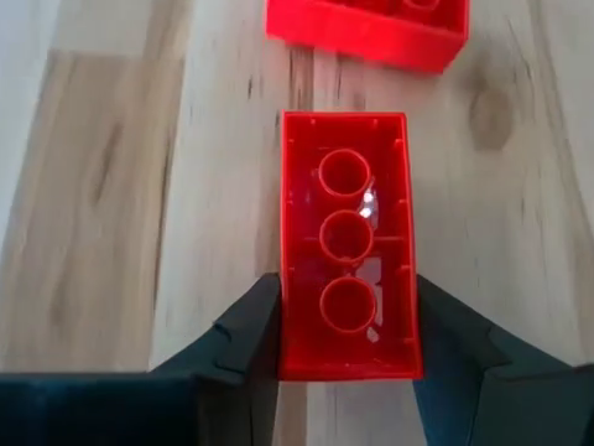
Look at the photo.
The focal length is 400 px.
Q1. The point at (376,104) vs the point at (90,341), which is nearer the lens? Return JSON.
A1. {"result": "point at (90,341)"}

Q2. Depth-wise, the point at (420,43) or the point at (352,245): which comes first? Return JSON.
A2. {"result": "point at (352,245)"}

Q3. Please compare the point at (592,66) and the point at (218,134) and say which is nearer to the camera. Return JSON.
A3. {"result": "point at (218,134)"}

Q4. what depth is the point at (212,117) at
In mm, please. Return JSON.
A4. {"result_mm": 132}

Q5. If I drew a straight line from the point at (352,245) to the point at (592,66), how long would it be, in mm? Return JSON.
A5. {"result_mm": 139}

